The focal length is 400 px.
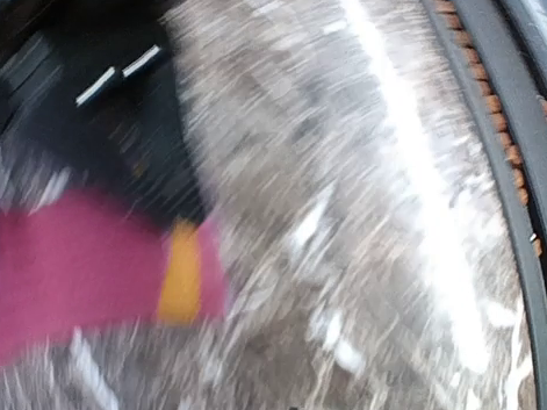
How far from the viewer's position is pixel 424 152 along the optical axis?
15.8 centimetres

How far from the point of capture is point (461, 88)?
0.519ft

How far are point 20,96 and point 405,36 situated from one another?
0.511 ft

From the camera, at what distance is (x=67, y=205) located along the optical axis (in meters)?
0.176

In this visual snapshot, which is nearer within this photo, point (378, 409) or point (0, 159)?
point (378, 409)

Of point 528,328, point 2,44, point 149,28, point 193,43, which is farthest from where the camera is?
point 193,43

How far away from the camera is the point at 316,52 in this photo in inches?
6.61

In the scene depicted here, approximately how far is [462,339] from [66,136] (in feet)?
0.547

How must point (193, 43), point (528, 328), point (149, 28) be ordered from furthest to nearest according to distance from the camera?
point (193, 43), point (528, 328), point (149, 28)

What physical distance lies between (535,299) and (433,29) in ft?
0.415

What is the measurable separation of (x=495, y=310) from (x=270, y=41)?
15.3 cm

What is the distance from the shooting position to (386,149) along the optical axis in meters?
0.160

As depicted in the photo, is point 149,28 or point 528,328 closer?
point 149,28

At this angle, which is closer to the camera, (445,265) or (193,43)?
(445,265)

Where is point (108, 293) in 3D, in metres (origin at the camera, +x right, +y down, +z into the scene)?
(-0.075, 0.040, 0.168)

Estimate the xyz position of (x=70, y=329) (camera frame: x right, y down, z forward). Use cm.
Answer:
(-9.8, 6.1, 17.0)

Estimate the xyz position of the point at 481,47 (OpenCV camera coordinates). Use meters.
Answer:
(0.097, -0.072, 0.158)

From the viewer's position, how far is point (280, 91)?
168mm

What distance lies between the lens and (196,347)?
16.2 centimetres

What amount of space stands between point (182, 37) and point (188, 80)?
24 mm

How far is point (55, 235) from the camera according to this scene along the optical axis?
0.174 m

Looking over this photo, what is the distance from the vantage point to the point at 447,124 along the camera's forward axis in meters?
0.158
